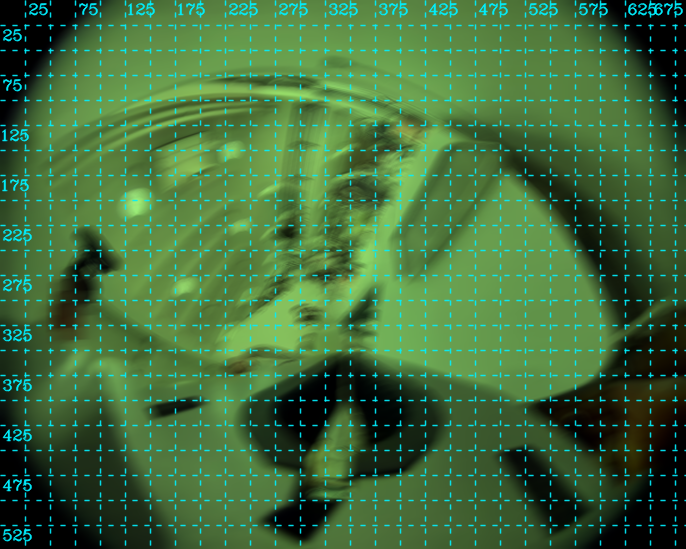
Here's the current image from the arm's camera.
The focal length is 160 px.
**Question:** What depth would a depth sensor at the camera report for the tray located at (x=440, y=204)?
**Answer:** roughly 15.5 inches

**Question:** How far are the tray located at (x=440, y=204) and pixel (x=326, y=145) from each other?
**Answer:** roughly 215.7 inches

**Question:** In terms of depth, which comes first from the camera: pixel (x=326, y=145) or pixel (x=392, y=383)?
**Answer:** pixel (x=392, y=383)

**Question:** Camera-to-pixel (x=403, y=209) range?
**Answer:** roughly 29.1 inches

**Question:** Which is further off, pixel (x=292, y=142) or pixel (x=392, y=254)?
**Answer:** pixel (x=292, y=142)

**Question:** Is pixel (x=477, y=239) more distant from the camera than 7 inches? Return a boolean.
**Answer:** true

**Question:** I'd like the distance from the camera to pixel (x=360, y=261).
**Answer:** roughly 49.4 inches

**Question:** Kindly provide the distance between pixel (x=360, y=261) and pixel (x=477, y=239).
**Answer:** roughly 39.8 inches

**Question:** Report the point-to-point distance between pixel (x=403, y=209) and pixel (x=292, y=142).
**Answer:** roughly 223.1 inches

